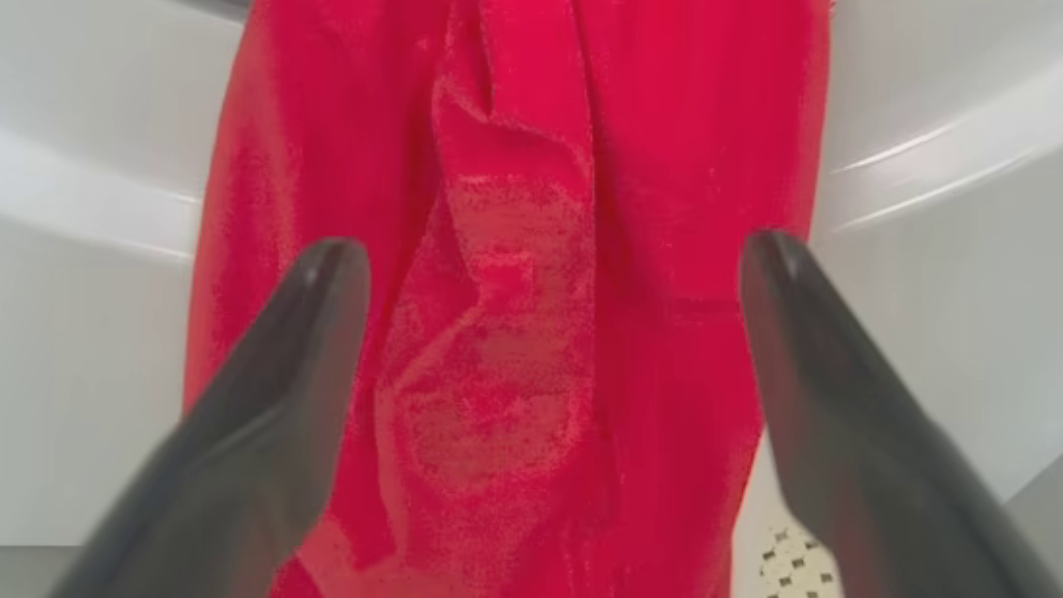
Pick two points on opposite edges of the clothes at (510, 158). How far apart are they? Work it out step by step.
Actual span ≈ 13.6 cm
Endpoints: (203, 208), (826, 108)
Span in the image = √((826 - 203)² + (208 - 108)²) = 631 px
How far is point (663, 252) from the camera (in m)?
0.20
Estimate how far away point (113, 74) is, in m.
0.24
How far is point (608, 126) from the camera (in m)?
0.19
